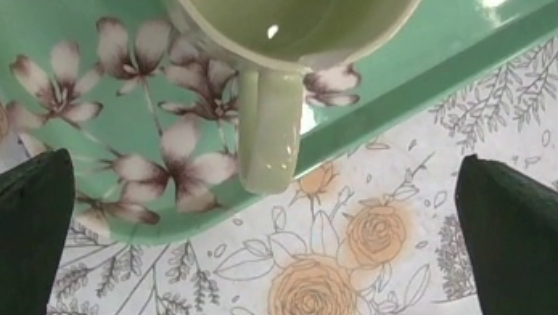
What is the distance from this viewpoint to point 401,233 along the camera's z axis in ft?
1.033

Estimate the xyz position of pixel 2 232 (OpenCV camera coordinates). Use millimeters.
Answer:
(-45, 12, 113)

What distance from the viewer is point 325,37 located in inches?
10.50

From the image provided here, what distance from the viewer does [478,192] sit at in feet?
0.455

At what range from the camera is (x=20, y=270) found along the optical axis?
0.400 ft

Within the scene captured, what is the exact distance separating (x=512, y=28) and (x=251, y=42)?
0.394ft

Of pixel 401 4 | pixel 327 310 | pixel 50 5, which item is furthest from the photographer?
pixel 327 310

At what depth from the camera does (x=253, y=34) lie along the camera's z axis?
0.946 feet

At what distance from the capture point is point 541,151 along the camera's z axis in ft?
1.067

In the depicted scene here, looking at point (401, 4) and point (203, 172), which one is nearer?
point (401, 4)

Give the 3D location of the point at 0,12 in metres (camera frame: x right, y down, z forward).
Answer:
(-0.111, -0.058, 0.270)

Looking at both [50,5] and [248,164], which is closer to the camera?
[248,164]

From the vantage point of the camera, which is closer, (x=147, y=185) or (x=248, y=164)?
(x=248, y=164)

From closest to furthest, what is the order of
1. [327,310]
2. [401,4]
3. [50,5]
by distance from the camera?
1. [401,4]
2. [50,5]
3. [327,310]

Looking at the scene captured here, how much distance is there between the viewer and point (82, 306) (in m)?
0.290

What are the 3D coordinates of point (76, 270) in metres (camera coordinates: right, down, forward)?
(-0.083, 0.046, 0.289)

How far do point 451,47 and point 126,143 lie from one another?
14.8 centimetres

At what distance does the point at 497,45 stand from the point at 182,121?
144mm

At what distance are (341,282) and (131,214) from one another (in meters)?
0.097

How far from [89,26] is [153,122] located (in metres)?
0.047

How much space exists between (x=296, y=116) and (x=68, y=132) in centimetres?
10.9

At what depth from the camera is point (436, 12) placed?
30.5cm

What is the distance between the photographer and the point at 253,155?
22.3 cm
